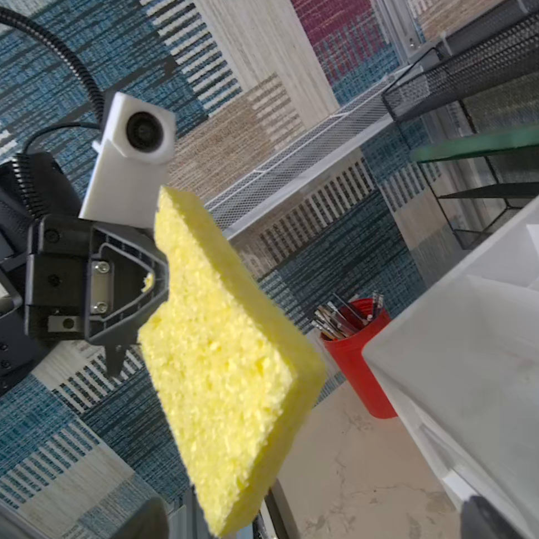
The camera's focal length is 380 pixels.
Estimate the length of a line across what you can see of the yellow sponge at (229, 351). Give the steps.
True span ~ 12.3 cm
Edge pixels: (166, 187), (276, 473)
Apparent span = sqrt((276 - 166)**2 + (473 - 187)**2) = 306 px
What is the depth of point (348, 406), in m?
0.685
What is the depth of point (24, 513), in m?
0.667
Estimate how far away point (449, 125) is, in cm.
68.5
